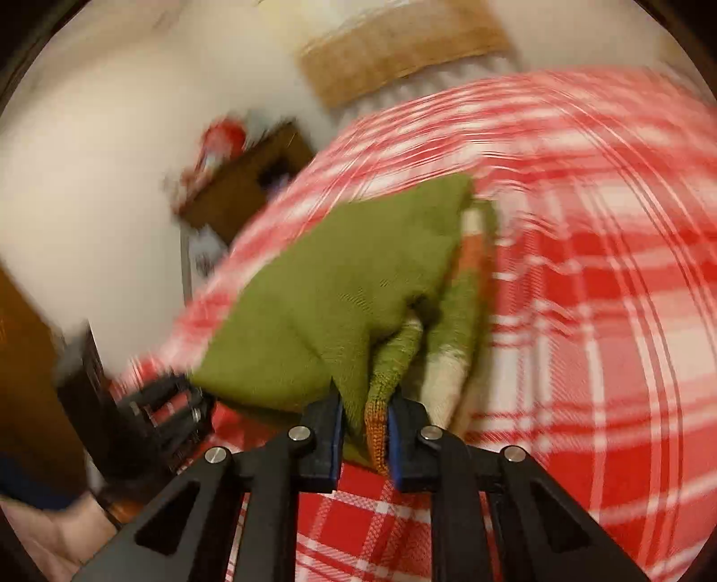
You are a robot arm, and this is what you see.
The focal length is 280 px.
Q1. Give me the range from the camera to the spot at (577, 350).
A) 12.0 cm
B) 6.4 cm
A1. A

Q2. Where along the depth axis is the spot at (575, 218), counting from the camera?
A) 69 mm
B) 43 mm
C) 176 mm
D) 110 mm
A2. C

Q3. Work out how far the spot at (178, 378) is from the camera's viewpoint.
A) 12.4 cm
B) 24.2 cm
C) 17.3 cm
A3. C

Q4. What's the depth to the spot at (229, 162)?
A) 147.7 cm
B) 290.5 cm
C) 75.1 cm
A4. A

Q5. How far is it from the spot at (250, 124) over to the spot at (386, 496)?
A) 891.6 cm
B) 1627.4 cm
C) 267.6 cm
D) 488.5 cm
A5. C

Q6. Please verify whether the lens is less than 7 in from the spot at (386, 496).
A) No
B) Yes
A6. B

